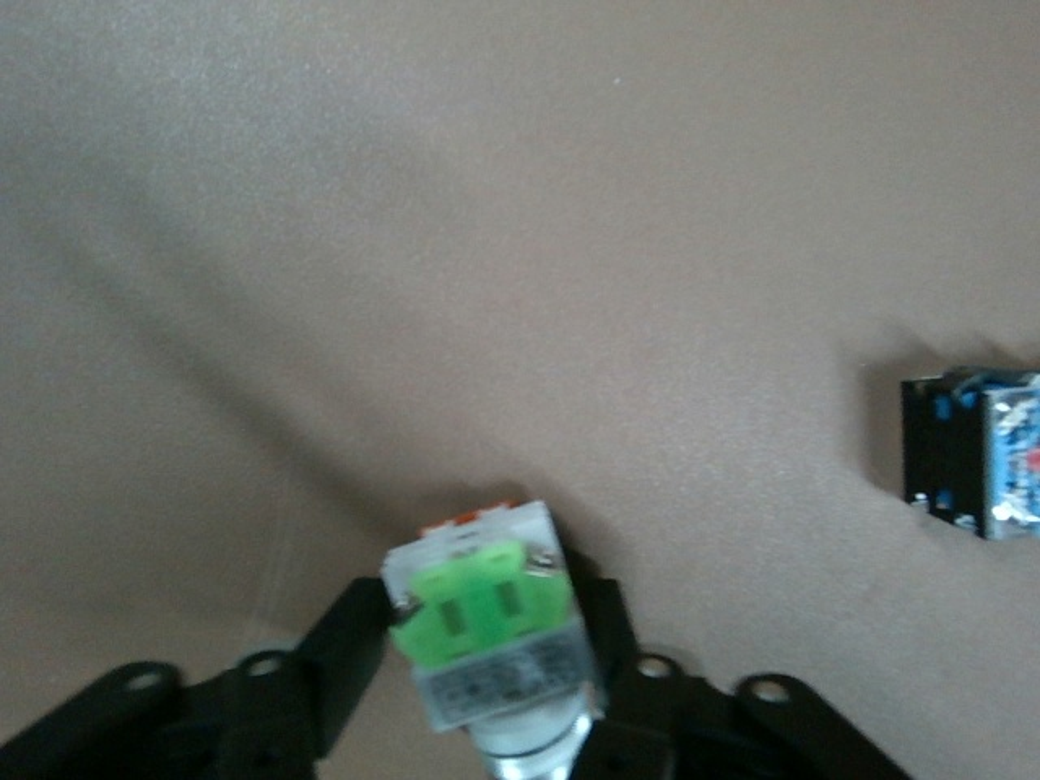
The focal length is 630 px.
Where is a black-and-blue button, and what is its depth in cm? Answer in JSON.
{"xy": [979, 454], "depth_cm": 13.3}
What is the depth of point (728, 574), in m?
0.159
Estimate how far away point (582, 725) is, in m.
0.133
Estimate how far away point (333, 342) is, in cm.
14.4
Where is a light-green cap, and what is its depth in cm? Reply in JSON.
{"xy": [485, 636], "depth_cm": 12.2}
